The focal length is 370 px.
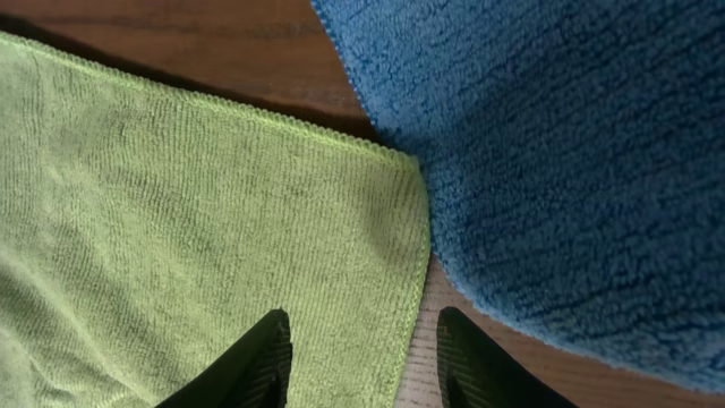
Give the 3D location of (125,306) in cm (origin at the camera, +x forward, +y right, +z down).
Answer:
(17.2, -11.0, 4.9)

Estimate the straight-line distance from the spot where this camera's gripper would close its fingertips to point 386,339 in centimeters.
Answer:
4.8

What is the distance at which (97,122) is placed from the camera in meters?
0.150

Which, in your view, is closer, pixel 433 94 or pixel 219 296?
pixel 433 94

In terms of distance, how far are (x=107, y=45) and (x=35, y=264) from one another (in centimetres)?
12.0

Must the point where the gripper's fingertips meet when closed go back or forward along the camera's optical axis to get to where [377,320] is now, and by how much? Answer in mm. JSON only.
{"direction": "forward", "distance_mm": 43}

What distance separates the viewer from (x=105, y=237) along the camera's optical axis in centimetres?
16.5

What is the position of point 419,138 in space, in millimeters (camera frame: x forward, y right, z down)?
(112, 18, -19)

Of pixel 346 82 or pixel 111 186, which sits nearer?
pixel 346 82

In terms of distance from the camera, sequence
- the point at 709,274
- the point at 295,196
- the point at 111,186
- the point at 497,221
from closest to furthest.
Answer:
1. the point at 709,274
2. the point at 497,221
3. the point at 295,196
4. the point at 111,186

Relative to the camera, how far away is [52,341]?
19.4 cm

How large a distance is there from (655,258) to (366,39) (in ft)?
0.301

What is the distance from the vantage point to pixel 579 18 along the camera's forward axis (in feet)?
0.286

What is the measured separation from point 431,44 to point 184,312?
148mm

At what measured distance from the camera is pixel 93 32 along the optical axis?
0.459 ft

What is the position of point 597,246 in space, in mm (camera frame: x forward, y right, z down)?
(86, 56, 10)

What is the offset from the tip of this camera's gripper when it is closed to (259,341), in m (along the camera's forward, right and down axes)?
(-0.021, -0.020, -0.007)

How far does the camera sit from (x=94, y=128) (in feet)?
0.495

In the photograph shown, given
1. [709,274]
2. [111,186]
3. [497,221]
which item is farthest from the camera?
[111,186]

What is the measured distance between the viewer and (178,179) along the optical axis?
146mm

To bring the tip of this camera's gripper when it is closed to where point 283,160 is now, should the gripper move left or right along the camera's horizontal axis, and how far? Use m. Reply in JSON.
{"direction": "left", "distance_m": 0.027}

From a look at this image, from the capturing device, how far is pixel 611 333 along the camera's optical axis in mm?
84

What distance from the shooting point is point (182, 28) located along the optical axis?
0.425 feet

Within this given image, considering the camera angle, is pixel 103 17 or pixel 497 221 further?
pixel 103 17

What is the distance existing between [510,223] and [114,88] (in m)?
0.151

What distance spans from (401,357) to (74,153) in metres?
0.161

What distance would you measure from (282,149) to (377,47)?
48 mm
